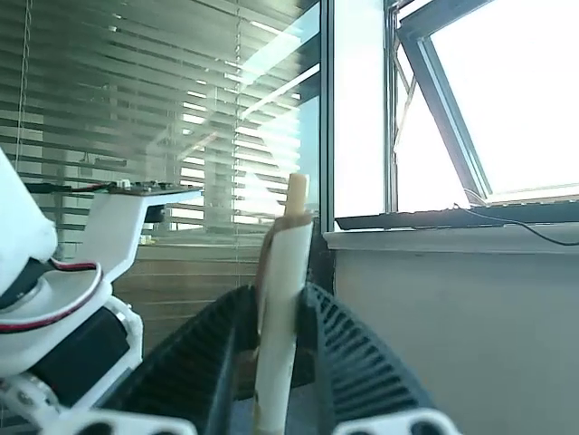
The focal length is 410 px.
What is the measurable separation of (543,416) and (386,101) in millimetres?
642

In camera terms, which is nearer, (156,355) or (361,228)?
(156,355)

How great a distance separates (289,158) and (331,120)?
0.389 feet

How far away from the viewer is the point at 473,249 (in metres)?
0.507

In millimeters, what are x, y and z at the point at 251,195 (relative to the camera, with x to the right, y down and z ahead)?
(-91, -41, 746)

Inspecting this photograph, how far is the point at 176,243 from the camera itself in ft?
2.182

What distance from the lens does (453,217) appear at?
0.515 metres

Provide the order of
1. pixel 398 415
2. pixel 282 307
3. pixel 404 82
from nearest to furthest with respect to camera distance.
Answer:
pixel 398 415 < pixel 282 307 < pixel 404 82

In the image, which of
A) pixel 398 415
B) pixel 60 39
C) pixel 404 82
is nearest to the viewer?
pixel 398 415

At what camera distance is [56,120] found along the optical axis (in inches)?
23.87

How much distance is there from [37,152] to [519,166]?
0.783 meters

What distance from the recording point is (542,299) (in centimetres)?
46.2

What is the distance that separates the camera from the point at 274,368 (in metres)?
0.125

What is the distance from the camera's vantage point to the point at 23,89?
59.5 centimetres

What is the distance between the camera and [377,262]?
0.677 meters

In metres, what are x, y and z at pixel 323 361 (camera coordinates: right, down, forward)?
(0.005, 0.033, 0.093)

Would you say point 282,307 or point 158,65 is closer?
point 282,307

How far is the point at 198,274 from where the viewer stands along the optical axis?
0.677 meters

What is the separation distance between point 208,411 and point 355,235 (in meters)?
0.613

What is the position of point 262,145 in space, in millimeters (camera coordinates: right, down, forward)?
(-74, -137, 774)

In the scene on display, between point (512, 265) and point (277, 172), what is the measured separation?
0.440m

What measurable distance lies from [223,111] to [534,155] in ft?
1.822

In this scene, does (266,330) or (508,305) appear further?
(508,305)
